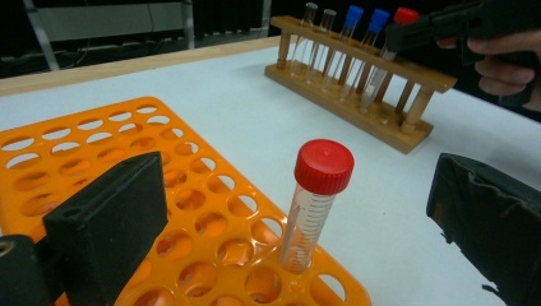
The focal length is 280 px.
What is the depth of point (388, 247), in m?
0.215
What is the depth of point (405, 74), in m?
0.285
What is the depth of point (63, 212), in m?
0.058
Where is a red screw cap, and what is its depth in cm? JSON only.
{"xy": [326, 162], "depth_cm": 9.8}
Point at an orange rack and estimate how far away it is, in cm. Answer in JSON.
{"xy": [209, 265], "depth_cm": 13.9}
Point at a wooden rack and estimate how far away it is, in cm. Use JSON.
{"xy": [393, 124], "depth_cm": 33.4}
